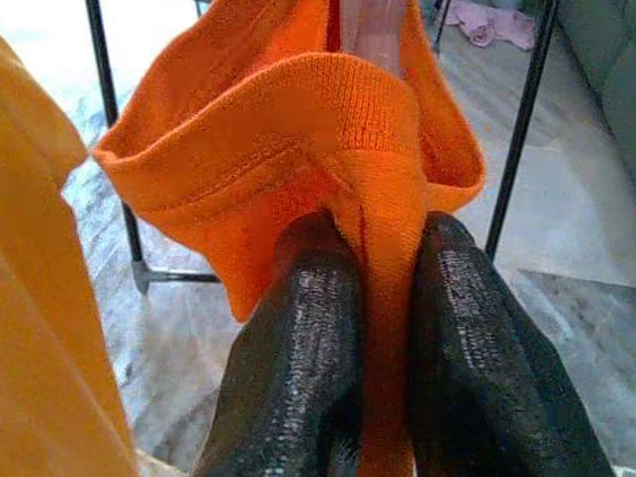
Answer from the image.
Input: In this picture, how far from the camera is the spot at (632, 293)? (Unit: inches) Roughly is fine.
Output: ~35 in
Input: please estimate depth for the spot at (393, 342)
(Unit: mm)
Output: ~76 mm
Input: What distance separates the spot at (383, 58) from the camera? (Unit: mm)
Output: ~102 mm
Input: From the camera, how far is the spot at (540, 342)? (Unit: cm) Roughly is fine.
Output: ~7 cm
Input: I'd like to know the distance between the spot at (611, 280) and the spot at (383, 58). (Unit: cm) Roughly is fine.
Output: ~94 cm
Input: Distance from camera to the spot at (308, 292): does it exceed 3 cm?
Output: Yep
